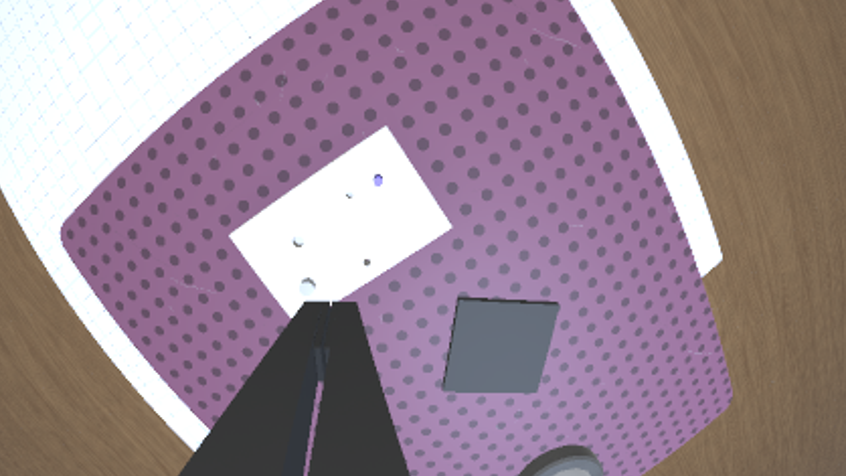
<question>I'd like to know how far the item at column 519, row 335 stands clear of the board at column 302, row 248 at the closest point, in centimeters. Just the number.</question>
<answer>5.2</answer>
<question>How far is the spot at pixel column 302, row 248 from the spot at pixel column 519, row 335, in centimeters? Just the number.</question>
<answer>17.8</answer>
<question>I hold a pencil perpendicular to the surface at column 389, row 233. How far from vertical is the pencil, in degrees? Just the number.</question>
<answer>0</answer>
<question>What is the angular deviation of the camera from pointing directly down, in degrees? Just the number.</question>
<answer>16</answer>
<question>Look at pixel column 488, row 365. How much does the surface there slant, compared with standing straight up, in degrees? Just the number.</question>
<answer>90</answer>
